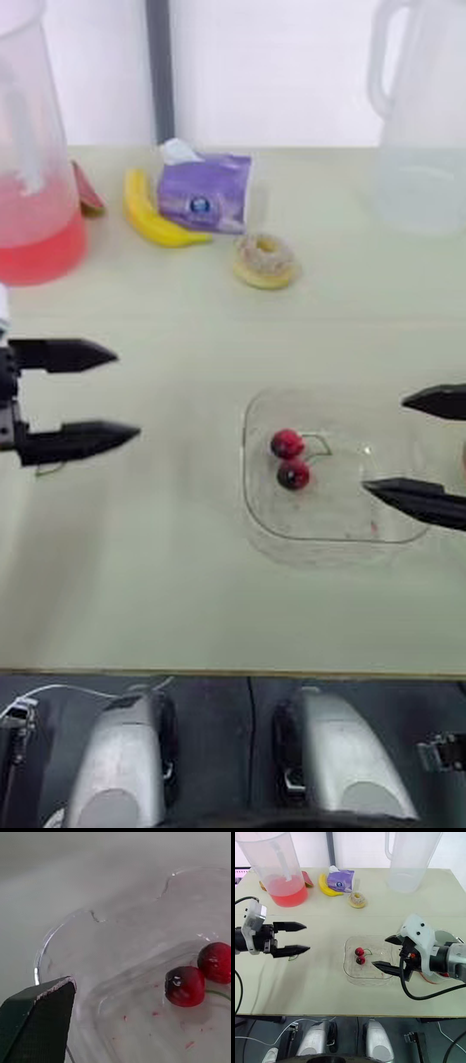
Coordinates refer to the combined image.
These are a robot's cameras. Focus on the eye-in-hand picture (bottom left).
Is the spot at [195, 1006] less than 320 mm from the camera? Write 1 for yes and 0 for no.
1

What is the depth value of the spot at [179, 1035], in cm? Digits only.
23.2

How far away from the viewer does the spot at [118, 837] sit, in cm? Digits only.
34.4

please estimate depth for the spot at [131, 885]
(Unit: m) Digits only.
0.307

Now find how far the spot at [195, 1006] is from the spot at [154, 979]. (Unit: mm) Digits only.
38

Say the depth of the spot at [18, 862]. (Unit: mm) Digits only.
337

